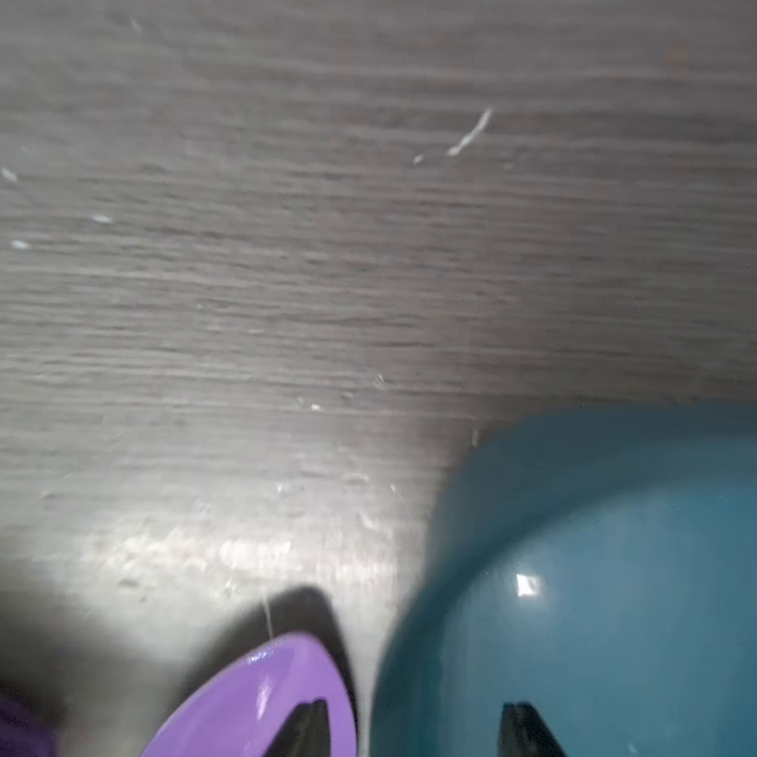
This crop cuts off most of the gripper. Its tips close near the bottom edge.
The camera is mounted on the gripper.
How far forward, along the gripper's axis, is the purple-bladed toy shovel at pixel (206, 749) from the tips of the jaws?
3.2 centimetres ahead.
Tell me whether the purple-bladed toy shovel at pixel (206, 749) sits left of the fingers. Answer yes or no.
Yes.
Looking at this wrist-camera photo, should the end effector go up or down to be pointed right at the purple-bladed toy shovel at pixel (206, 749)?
Looks like down.
